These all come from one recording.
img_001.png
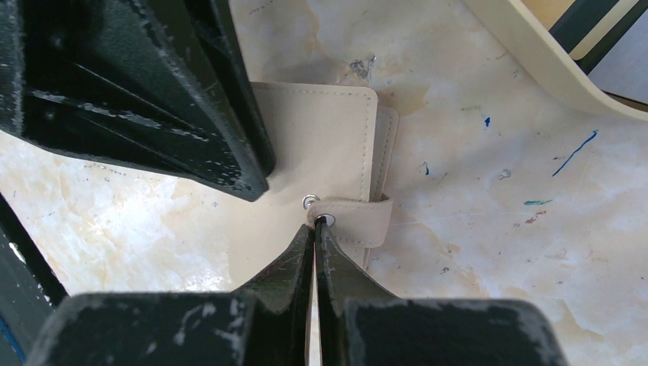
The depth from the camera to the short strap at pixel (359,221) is 0.146 m.
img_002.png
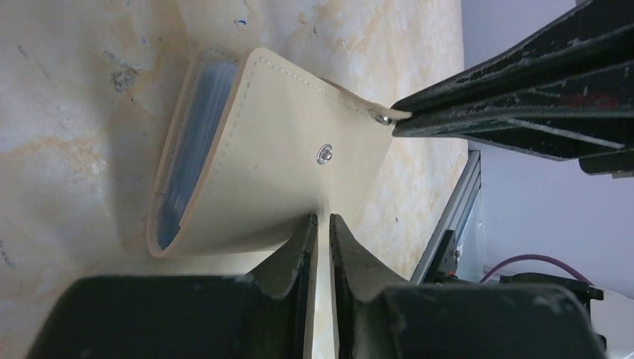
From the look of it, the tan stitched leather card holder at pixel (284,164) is 0.120 m from the camera.
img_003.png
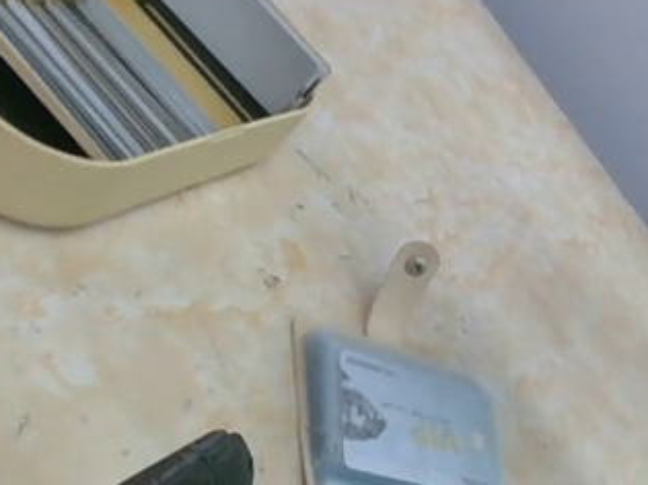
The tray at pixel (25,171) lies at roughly 0.328 m from the camera.
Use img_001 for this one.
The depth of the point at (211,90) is 0.096 m.
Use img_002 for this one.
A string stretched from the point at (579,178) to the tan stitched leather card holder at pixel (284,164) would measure 0.595 m.
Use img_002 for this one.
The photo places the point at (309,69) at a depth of 0.179 m.
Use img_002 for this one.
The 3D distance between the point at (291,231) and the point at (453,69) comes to 0.386 m.
